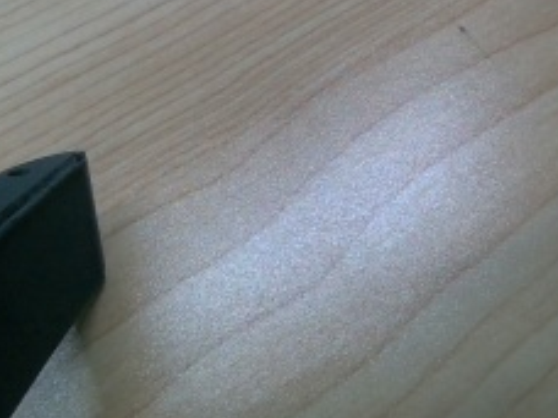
(1) Estimate how far from the lens pixel x=319, y=35 is. Report lengths in meters. Round it. Return JSON.
Solution: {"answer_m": 0.11}
(2) Report the depth value at pixel x=422, y=133. Report lengths in meters. Round it. Return JSON.
Solution: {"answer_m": 0.10}
(3) pixel x=177, y=260 further than 0.2 meters from cam
Return JSON.
Solution: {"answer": false}
(4) What is the distance between the camera and pixel x=365, y=79 in meters? Round it. Return JSON.
Solution: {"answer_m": 0.11}
(5) Camera-to-pixel x=522, y=284 range in meters? Round it. Return JSON.
Solution: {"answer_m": 0.09}
